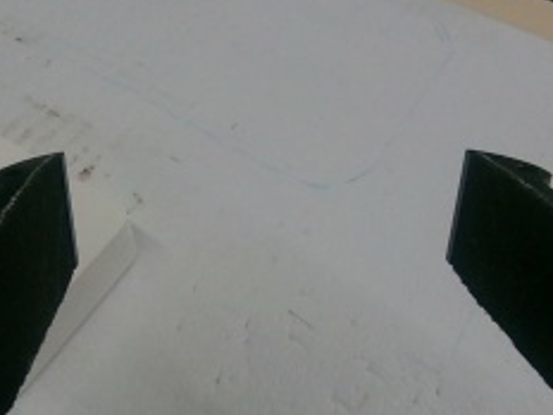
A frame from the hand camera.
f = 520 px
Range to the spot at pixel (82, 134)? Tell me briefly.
The spot at pixel (82, 134) is at a depth of 0.272 m.
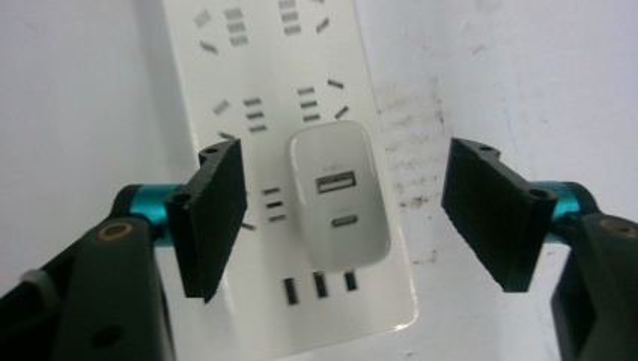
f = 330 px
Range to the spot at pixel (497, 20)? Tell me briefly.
The spot at pixel (497, 20) is at a depth of 0.188 m.
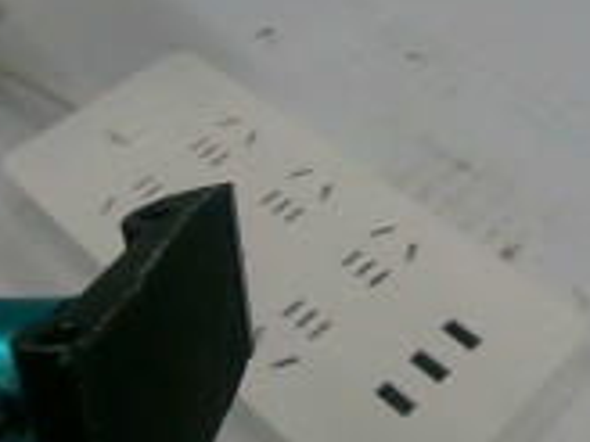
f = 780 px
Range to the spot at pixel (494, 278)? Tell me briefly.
The spot at pixel (494, 278) is at a depth of 0.238 m.
